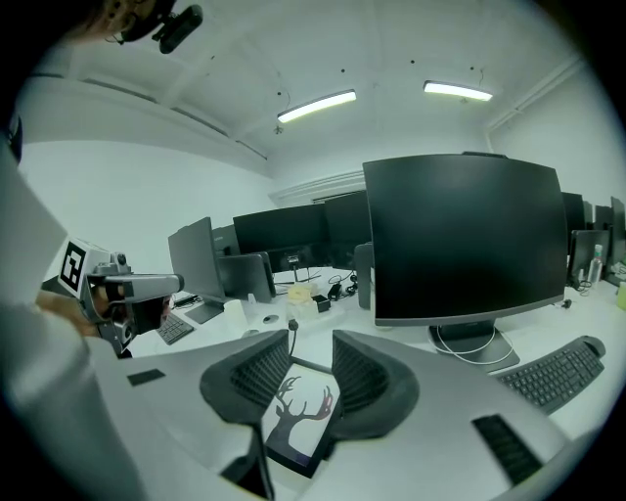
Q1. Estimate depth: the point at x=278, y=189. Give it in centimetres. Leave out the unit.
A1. 332.7

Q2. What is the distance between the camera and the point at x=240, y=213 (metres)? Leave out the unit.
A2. 2.394

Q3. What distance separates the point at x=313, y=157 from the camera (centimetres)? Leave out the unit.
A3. 291.4

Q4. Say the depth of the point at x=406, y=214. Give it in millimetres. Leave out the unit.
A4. 229

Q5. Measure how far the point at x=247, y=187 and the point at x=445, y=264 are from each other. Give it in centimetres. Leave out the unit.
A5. 310.8

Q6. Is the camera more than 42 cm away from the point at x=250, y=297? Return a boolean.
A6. true

